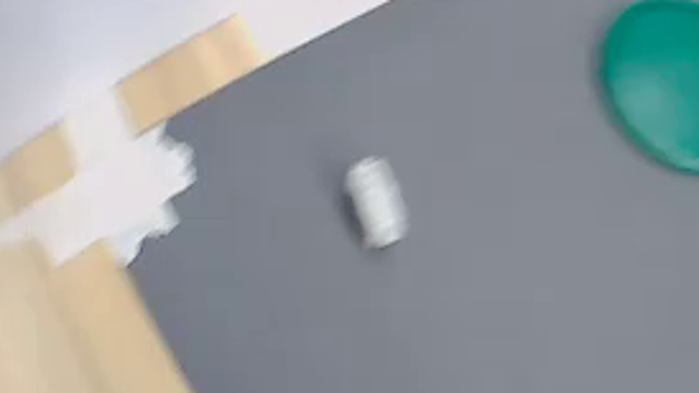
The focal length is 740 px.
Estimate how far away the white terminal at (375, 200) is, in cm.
26.0
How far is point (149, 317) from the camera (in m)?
0.245
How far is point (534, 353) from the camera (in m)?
0.256
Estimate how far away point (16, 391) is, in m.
0.224
